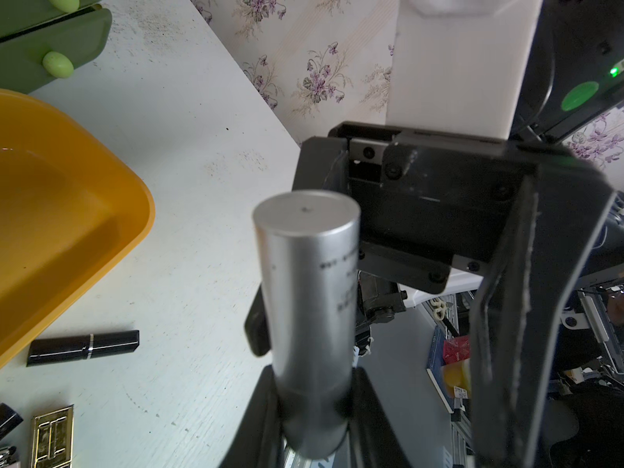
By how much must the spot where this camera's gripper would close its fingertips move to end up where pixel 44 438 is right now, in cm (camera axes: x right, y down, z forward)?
(-20.8, 9.5, 11.8)

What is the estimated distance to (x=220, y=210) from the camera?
0.429m

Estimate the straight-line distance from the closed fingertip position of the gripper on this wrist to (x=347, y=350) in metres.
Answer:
0.032

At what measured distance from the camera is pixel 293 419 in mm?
73

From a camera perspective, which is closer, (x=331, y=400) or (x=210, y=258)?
(x=331, y=400)

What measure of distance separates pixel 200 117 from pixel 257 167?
124mm

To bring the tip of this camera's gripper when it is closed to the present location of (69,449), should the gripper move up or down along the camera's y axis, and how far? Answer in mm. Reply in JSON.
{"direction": "down", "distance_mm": 107}

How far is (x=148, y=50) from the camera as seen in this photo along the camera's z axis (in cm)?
45.1

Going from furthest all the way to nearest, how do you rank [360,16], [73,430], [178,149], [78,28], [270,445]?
[360,16] → [178,149] → [78,28] → [73,430] → [270,445]

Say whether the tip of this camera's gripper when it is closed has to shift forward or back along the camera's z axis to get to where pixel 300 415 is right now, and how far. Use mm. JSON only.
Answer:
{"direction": "back", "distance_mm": 24}

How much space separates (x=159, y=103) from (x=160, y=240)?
221 mm

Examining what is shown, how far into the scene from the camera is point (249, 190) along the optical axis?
0.487 metres

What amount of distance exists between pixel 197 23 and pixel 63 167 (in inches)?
17.62

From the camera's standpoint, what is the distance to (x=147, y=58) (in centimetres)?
44.3

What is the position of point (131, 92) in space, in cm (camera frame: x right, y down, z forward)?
(-26.2, -19.3, 39.9)

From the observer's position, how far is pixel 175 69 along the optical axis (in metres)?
0.478

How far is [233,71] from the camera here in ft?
1.951

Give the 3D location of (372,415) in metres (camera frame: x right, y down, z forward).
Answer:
(0.016, 0.045, 0.068)

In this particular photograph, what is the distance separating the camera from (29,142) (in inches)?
10.95

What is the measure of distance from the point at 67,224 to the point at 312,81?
0.552 metres

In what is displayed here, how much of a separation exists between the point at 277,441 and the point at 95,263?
12.05 inches

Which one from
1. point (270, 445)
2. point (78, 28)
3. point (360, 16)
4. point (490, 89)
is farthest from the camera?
point (360, 16)

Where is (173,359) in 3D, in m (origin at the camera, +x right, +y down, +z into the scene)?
(-0.153, 0.132, 0.306)

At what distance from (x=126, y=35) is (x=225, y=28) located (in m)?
0.294

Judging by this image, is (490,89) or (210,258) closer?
(490,89)

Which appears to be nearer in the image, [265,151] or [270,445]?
[270,445]

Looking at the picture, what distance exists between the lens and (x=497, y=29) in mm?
77
